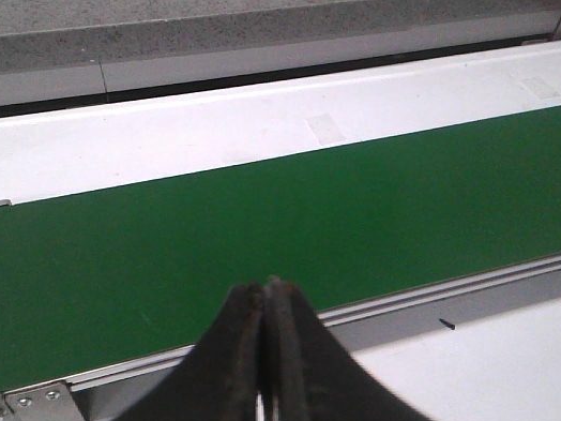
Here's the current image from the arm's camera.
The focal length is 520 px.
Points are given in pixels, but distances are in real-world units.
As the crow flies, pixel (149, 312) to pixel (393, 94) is 41 centimeters.
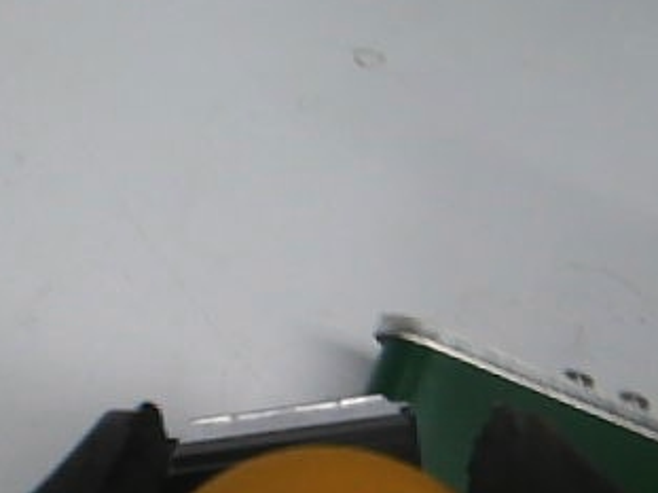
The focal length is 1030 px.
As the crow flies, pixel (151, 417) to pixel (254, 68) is 19 centimeters.
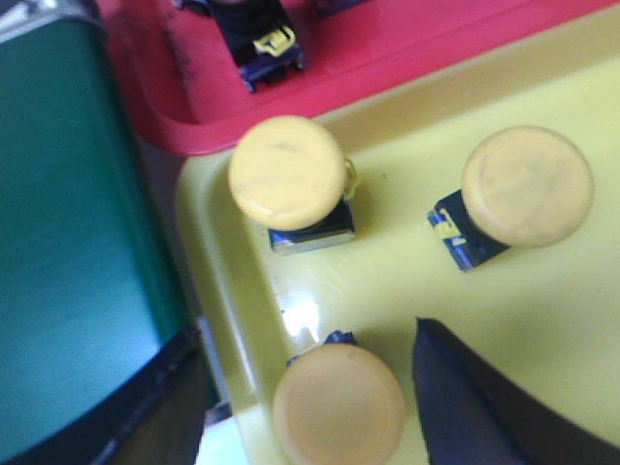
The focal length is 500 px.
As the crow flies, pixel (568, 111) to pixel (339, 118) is 11 centimeters.
